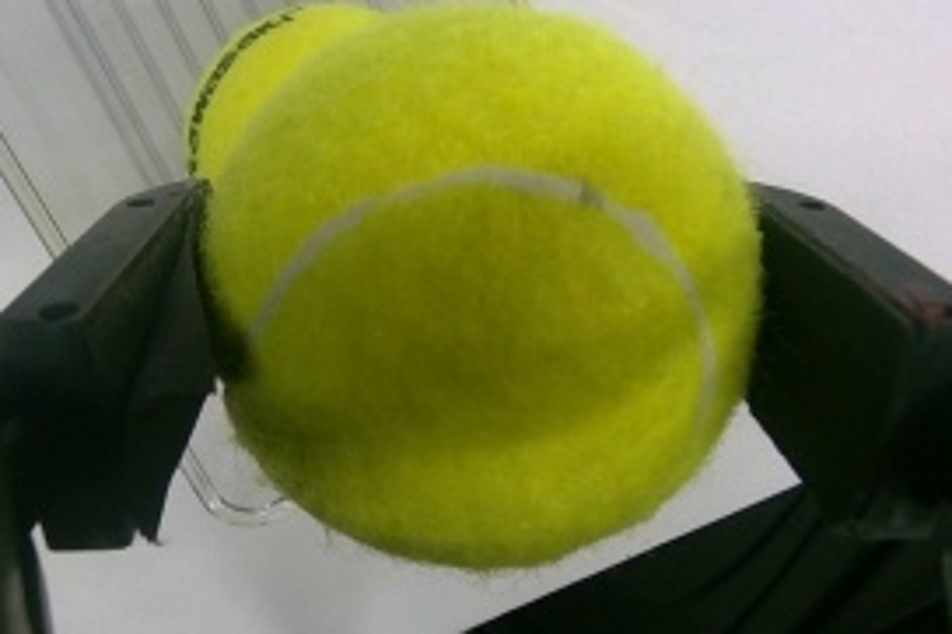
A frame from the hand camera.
Determine the physical width of the yellow-green tennis ball located at (481, 232).
[A] 2.6 inches [B] 4.1 inches
[A] 2.6 inches

Tell me the distance from the camera to the yellow-green tennis ball located at (481, 232).
[A] 1.9 inches [B] 3.1 inches
[B] 3.1 inches

